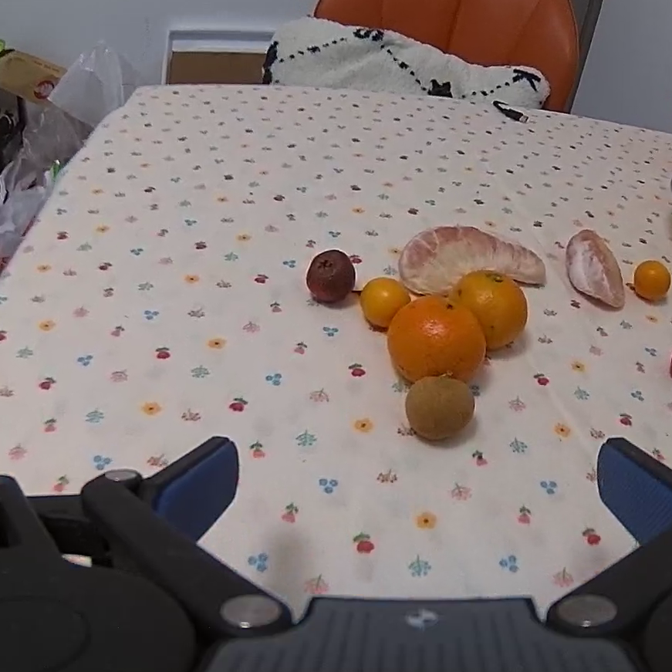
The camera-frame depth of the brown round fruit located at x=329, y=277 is twenty-seven centimetres.
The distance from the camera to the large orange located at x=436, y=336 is twenty-four centimetres.
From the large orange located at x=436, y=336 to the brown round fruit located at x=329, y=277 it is seven centimetres.
